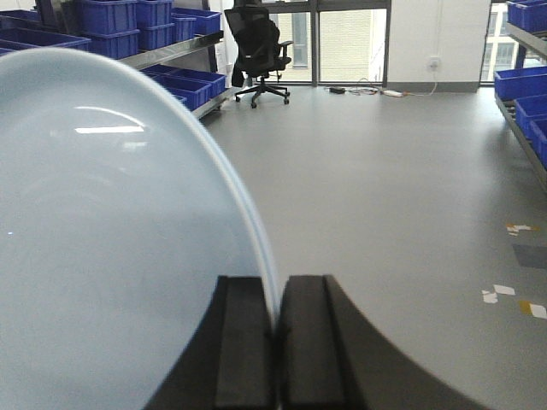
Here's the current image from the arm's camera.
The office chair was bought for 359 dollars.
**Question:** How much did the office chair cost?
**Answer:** 359 dollars

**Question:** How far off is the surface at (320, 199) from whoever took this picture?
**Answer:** Around 2.35 m.

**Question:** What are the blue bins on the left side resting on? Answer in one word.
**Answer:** Shelves

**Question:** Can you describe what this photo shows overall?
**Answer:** A large, smooth, pale curved object fills the left foreground, with dark gripper parts at the bottom edge. Behind it is a wide grey floor with shelves of blue bins along both sides. At the far end there is a black office chair near some windows.

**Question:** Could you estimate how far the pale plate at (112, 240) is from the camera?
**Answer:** Around 0.18 m.

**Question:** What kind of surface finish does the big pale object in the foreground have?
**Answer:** Smooth and glossy, with bright reflections

